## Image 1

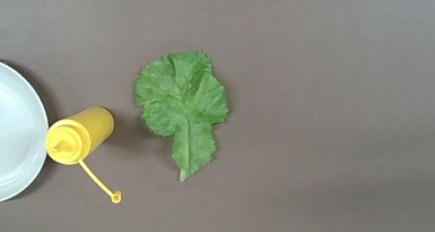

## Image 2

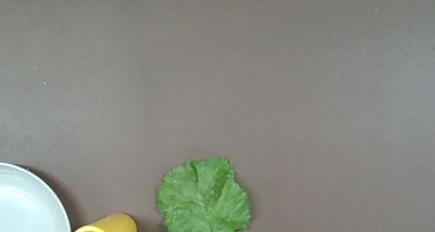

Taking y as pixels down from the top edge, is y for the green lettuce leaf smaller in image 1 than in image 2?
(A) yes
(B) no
(A) yes
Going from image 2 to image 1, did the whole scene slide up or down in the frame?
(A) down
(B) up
(B) up
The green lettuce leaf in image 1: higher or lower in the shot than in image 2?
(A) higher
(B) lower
(A) higher
